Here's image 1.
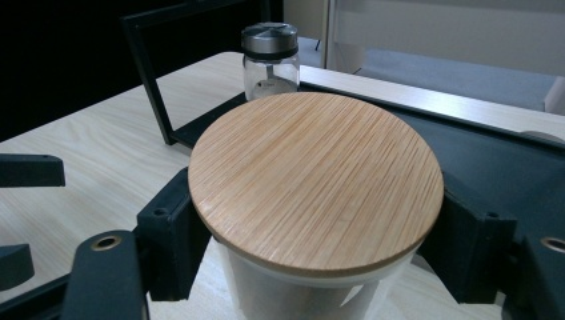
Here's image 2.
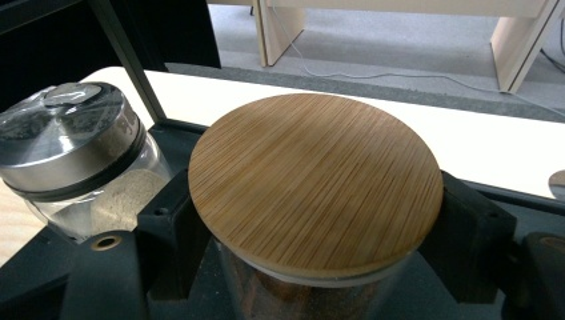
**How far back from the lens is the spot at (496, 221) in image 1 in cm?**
6.1 cm

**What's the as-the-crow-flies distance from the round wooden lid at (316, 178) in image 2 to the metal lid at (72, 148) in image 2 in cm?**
9.3 cm

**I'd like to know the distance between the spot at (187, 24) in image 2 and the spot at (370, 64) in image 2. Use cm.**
100.1 cm

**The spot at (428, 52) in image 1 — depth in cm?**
145.7 cm

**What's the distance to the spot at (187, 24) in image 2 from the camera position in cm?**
118.2 cm

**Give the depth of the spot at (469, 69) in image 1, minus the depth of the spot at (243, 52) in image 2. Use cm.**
33.1 cm

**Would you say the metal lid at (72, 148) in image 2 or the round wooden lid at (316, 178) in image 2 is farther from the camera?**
The metal lid

